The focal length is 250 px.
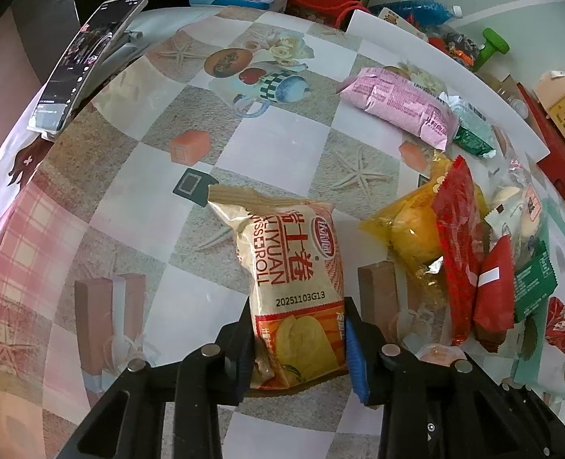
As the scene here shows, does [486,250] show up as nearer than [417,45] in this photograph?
Yes

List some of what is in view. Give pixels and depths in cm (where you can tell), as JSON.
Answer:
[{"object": "stand", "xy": [134, 36]}, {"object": "white board", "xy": [441, 59], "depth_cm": 23.0}, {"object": "pink packet", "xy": [400, 104], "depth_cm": 16.2}]

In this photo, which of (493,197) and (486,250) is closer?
(486,250)

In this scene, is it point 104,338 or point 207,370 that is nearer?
point 207,370

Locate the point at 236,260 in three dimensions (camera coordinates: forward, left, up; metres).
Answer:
(0.135, 0.025, -0.017)

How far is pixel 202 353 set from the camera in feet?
0.244

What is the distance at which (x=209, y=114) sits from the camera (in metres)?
0.165

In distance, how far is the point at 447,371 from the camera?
0.196 ft

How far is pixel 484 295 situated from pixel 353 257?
90mm

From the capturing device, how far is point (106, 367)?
10.2 cm

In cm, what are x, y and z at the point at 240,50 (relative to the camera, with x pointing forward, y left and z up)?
(19.5, 4.4, 17.5)

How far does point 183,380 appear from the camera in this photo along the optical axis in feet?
0.199

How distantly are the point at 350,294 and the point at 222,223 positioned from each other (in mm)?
84

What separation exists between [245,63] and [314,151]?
0.114 meters

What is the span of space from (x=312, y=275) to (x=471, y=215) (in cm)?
9.8

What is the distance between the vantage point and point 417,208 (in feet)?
0.413

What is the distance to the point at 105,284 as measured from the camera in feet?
0.386

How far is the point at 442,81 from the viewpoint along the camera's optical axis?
0.238 meters
